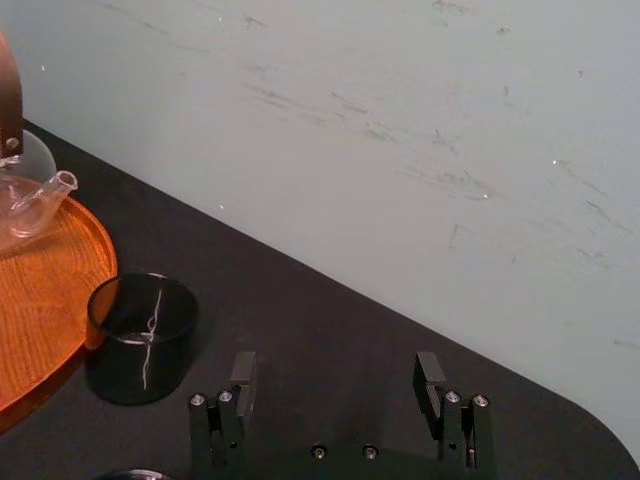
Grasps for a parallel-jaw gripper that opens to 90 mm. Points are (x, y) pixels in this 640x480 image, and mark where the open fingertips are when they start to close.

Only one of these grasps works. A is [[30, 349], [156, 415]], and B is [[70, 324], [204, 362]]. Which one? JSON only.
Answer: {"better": "B", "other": "slips"}

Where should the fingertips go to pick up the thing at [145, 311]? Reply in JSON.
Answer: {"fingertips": [[67, 334], [208, 340]]}

